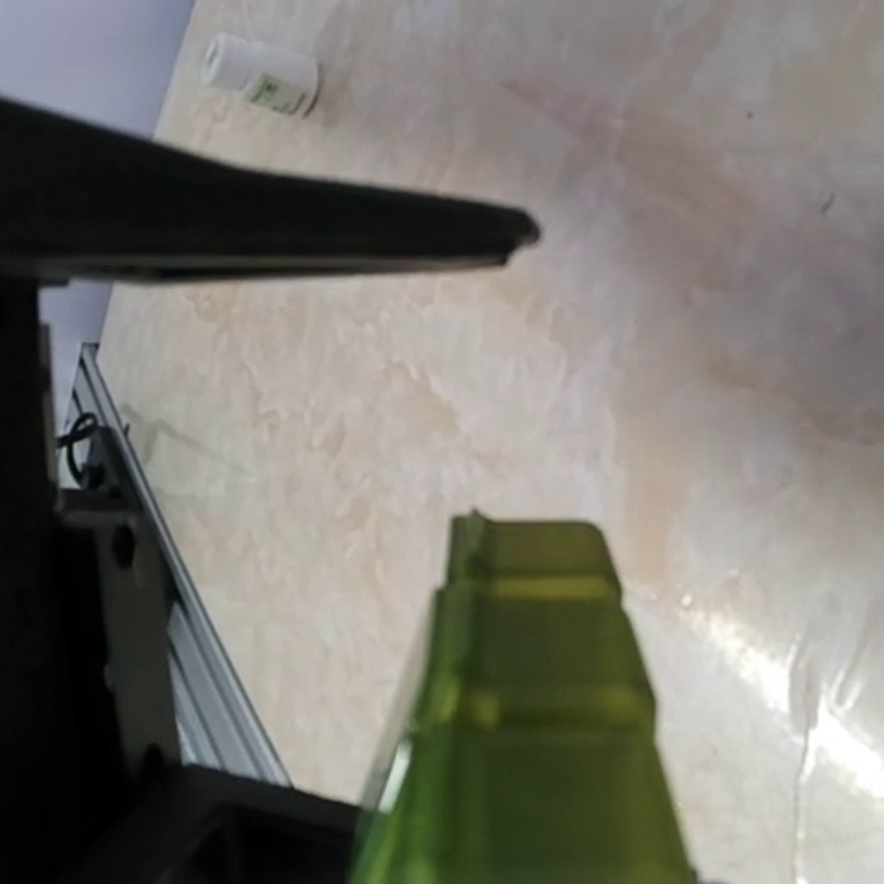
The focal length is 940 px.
Estimate the actual length of the small white bottle. Roughly is fine.
close to 5 centimetres

What's the depth of the small white bottle in this frame? Roughly is fine.
It's 41 centimetres away.

